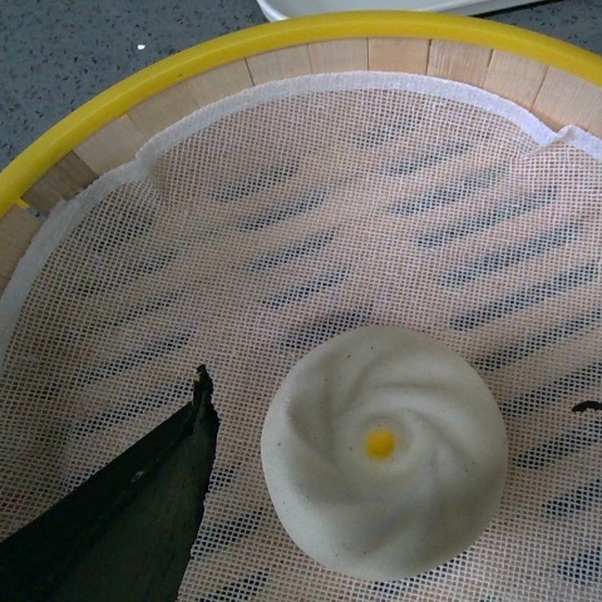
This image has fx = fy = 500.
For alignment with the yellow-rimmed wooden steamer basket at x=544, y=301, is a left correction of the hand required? no
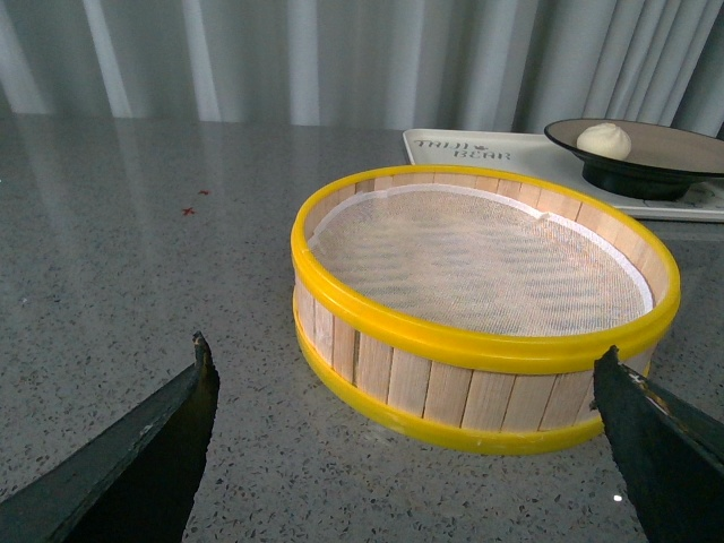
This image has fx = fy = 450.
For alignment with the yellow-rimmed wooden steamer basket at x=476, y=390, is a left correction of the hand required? no
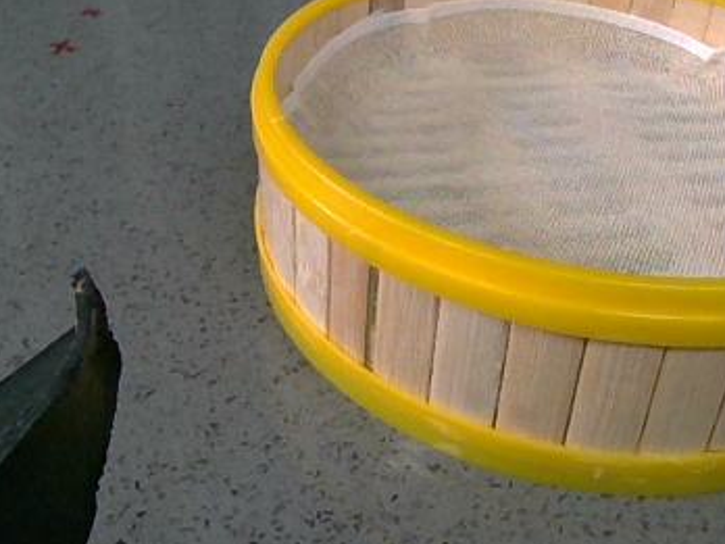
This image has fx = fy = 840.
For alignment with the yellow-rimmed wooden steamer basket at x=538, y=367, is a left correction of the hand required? no
